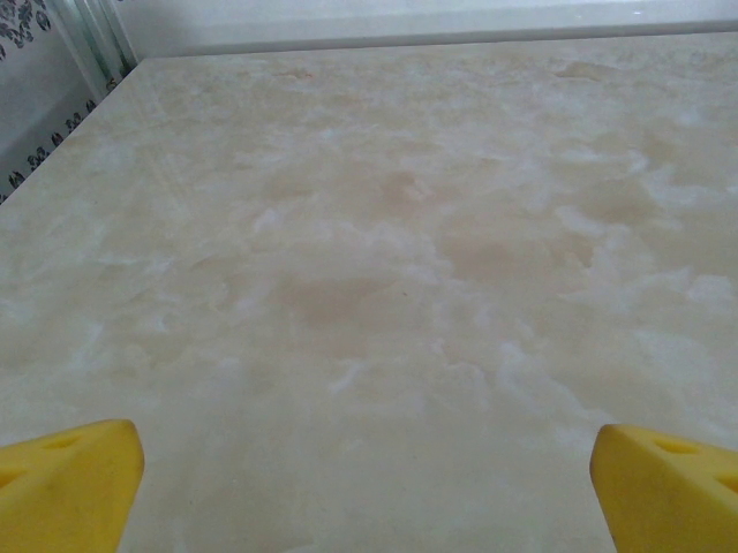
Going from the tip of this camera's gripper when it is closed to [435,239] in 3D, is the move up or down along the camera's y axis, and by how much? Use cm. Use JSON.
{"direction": "up", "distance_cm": 5.4}

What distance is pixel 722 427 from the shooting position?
149 millimetres

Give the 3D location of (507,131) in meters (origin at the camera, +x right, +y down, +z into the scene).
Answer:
(0.089, -0.090, 0.275)

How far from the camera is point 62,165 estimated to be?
0.298 metres

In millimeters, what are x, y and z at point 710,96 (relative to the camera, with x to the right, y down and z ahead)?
(220, -116, 282)

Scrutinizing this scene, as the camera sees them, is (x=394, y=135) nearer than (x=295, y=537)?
No

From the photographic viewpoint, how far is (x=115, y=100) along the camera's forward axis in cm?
35.6

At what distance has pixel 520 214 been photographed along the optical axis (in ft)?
0.739

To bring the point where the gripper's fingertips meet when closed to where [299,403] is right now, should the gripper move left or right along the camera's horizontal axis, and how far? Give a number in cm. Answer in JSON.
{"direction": "left", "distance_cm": 2.4}

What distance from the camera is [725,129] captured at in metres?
0.257

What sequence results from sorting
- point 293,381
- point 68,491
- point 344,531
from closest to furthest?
point 68,491 < point 344,531 < point 293,381

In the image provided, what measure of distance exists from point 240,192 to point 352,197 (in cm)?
6.6

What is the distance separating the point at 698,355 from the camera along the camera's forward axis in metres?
0.166

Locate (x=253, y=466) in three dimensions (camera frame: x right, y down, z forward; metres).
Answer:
(-0.037, 0.064, 0.154)

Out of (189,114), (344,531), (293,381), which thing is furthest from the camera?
(189,114)

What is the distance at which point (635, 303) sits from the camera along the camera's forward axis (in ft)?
0.603

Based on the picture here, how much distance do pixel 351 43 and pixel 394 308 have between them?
31.1cm

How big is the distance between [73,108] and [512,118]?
0.388m

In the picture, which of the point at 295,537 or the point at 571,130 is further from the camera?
the point at 571,130

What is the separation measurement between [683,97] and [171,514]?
355 millimetres

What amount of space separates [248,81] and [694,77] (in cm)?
31.7

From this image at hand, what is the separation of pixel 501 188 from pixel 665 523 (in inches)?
7.51

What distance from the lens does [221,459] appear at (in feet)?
0.515

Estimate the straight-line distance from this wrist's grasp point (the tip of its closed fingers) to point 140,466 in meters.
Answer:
0.048

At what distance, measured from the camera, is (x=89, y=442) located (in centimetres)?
7.9

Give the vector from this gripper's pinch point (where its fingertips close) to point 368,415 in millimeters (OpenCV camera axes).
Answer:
(2, 14, 69)

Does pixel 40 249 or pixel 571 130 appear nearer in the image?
pixel 40 249
